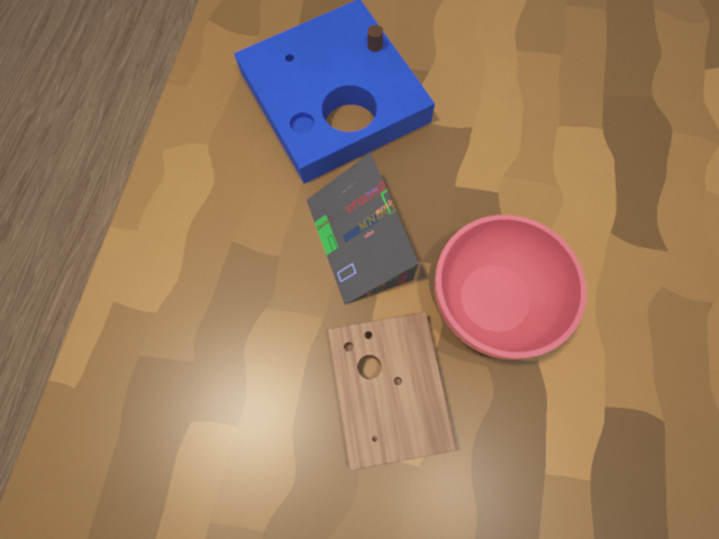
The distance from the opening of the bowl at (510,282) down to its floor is 4.4 centimetres.
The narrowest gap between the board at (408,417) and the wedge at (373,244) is 2.2 centimetres.
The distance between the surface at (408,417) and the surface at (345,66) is 31.9 centimetres.
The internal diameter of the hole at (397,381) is 0.6 centimetres.
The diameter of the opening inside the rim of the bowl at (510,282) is 10.4 centimetres.
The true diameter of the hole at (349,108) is 5.1 centimetres.
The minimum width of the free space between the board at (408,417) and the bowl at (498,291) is 1.3 centimetres.
